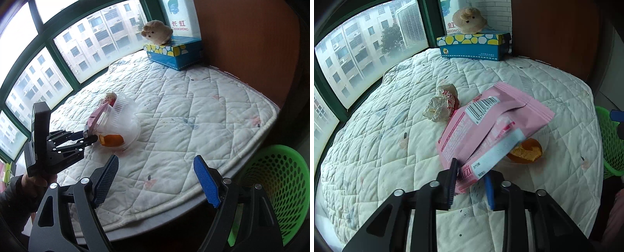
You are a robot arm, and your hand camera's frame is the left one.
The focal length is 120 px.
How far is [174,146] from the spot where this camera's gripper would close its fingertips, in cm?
8.3

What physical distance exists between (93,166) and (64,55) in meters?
0.674

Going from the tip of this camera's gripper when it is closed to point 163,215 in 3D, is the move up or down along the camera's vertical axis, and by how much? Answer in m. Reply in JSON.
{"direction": "down", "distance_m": 0.101}

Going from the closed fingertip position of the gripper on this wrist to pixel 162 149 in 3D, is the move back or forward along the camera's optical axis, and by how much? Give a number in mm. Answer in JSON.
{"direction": "forward", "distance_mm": 80}

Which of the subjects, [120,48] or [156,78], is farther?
[120,48]

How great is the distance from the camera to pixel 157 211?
0.147m

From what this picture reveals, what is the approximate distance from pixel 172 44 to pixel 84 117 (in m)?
0.392

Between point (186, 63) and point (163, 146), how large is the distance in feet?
0.954

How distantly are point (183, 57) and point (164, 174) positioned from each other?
33.6 cm

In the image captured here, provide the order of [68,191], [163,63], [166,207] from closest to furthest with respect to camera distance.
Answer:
[68,191]
[166,207]
[163,63]

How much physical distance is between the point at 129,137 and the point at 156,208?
0.497 ft

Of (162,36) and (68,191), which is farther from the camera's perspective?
(162,36)

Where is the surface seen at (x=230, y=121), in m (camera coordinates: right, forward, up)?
(0.144, 0.197, 0.008)

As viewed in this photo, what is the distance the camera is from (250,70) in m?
0.208

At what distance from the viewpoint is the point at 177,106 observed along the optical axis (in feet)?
0.865

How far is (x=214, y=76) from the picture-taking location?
0.295 metres

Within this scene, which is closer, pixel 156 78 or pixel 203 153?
pixel 203 153

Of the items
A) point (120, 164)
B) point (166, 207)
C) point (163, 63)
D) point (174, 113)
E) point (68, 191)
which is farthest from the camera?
point (163, 63)

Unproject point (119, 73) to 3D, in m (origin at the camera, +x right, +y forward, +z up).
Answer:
(-0.173, 0.514, 0.245)

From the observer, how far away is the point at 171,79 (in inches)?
13.42

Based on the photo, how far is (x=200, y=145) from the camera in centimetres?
19.1

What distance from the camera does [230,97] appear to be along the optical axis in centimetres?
23.2

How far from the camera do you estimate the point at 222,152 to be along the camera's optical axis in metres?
0.169

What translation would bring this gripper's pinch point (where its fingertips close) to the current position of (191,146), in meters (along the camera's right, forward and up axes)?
(0.059, 0.066, 0.000)

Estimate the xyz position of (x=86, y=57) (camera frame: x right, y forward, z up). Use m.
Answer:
(-0.417, 0.540, 0.405)

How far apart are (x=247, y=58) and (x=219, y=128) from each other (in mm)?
203

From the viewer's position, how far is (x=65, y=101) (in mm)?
581
